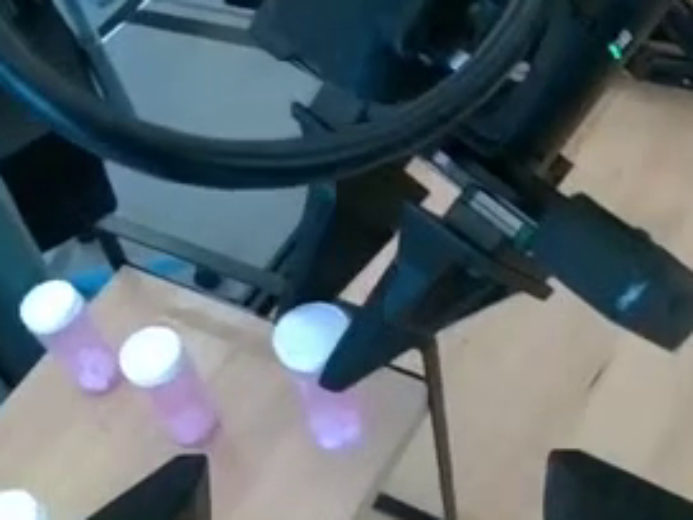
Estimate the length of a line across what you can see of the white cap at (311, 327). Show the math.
Physical span ≈ 2.5 cm
Edges: (288, 365), (325, 305)
Span in the image = √((325 − 288)² + (365 − 305)²) = 70 px
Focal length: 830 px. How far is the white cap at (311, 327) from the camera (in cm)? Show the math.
Depth = focal length × physical span / span in the image = 830 × 2.5 / 70 = 29.6 cm
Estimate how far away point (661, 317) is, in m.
0.21
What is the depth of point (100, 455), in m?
0.39
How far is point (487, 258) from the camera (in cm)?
23.8
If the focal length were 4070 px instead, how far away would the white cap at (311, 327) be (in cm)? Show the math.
Depth = focal length × physical span / span in the image = 4070 × 2.5 / 70 = 145.4 cm
